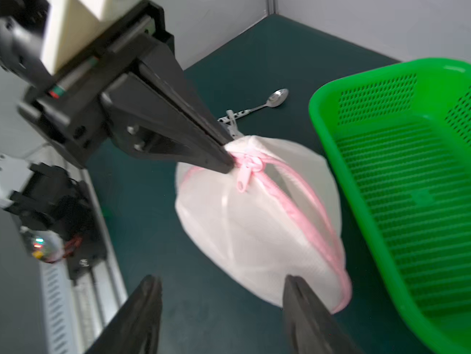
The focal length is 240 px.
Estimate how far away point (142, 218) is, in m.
0.480
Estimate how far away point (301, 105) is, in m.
0.561
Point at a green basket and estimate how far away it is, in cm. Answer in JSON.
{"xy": [319, 116], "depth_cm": 39.1}
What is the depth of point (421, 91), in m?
0.432
